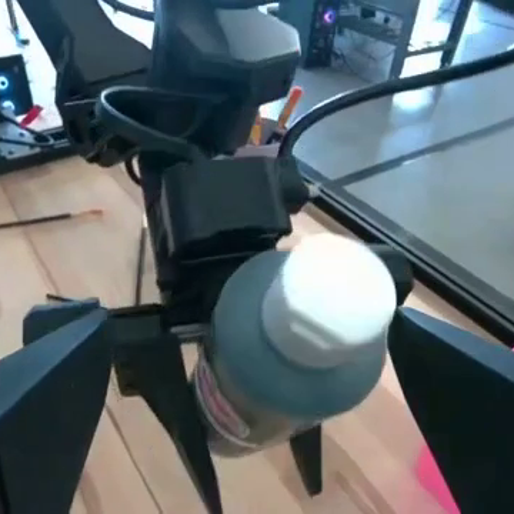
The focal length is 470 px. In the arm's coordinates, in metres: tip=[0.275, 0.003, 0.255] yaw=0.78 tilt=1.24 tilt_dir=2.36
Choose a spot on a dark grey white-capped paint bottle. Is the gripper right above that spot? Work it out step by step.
Dark grey white-capped paint bottle: at (286, 350)
Where the gripper would land: (263, 342)
Error right in the image ≈ 0.006 m
Error up in the image ≈ -0.001 m
Image right, in the arm's axes = (cos(yaw), sin(yaw)) = (cos(0.78), sin(0.78)) = (0.711, 0.703)
Image up, in the arm's axes = (-sin(yaw), cos(yaw)) = (-0.703, 0.711)
Move = error right * image right + error up * image up = 0.006 * (0.711, 0.703) + (-0.001) * (-0.703, 0.711) = (0.005, 0.004) m
New position = tip + move = (0.275, 0.003) + (0.005, 0.004) = (0.280, 0.007) m
Length of the move = sqrt(0.005^2 + 0.004^2) = 0.006 m
Lined up (within 0.02 m)? 0.006 < 0.02, so yes
